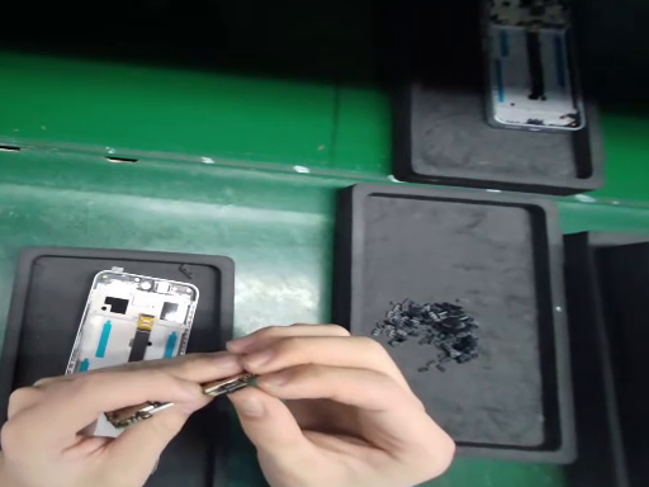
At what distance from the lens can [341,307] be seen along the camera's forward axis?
335 millimetres

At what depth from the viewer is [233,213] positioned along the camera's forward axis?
12.76 inches

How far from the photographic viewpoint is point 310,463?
0.174m

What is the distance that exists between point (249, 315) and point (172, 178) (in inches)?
6.12

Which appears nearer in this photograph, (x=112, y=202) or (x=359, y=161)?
(x=112, y=202)

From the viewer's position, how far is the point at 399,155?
400 mm

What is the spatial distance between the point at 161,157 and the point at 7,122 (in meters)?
0.136

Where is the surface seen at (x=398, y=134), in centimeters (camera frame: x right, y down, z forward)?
(5.4, -12.2, 40.4)

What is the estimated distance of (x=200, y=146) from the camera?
33.2cm

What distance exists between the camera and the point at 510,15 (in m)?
0.477

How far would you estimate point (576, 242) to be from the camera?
425mm

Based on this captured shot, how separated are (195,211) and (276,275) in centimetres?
9.2

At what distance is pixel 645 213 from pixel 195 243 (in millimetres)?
393

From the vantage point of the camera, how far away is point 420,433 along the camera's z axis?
0.186 meters

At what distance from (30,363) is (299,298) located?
211mm

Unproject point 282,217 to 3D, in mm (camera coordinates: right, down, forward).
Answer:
(-30, -28, 342)

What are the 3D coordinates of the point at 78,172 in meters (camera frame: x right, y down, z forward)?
(-0.177, -0.078, 0.271)

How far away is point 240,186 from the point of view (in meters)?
0.329

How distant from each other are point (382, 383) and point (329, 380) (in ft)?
0.068
